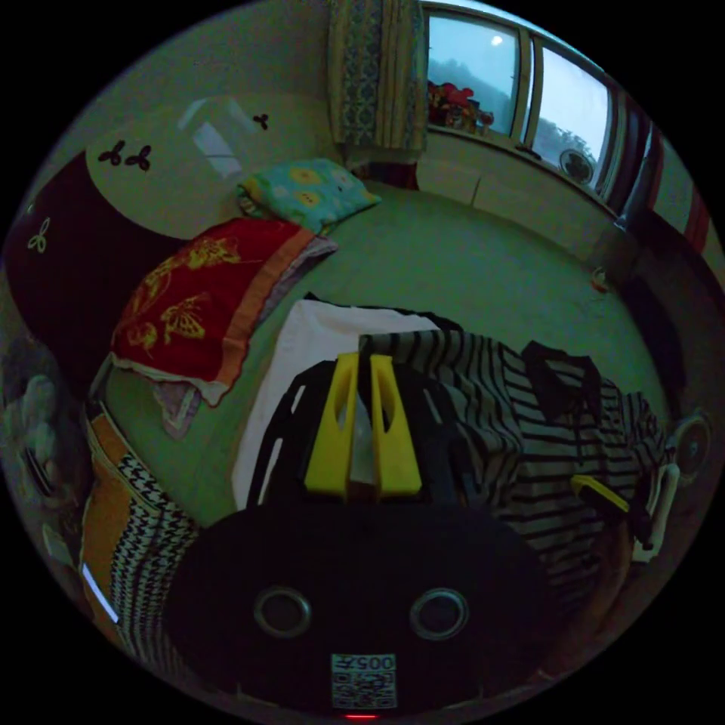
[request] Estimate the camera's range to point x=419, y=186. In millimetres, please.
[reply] Roughly 1282 millimetres.
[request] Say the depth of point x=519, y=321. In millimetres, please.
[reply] Roughly 598 millimetres.
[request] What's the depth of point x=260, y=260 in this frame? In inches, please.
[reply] Roughly 21.3 inches.
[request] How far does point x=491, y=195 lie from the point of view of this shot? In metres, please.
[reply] Roughly 1.128 metres.
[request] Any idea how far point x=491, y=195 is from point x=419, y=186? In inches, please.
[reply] Roughly 22.4 inches.
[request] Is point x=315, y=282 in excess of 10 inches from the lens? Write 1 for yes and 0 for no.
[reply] 1
